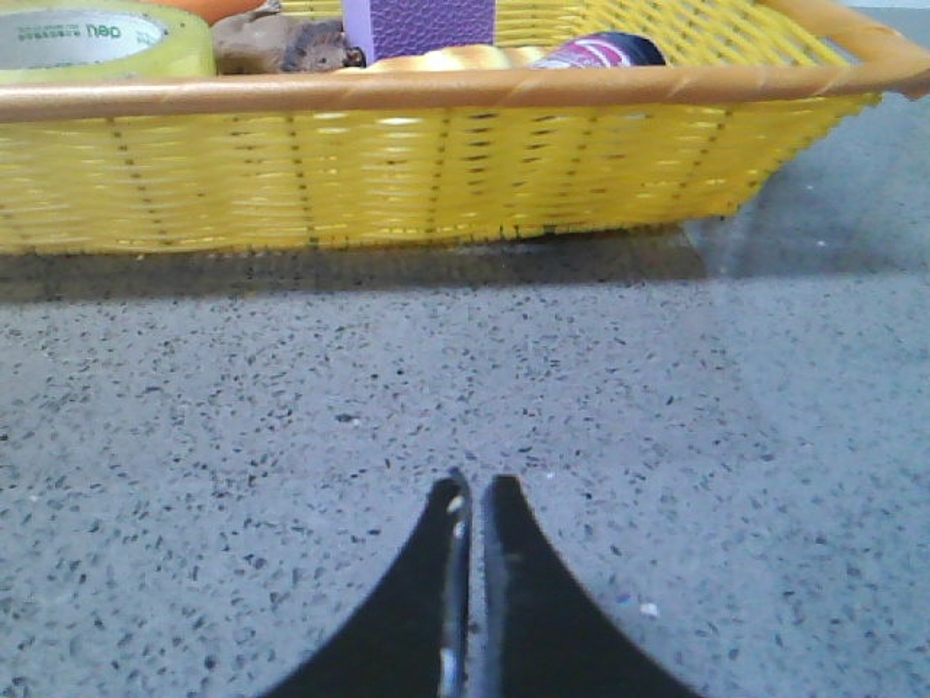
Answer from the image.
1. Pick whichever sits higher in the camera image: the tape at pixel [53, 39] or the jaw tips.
the tape at pixel [53, 39]
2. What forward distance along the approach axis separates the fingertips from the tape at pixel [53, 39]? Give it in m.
roughly 0.219 meters
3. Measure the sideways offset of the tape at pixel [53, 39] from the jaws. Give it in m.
left 0.167 meters
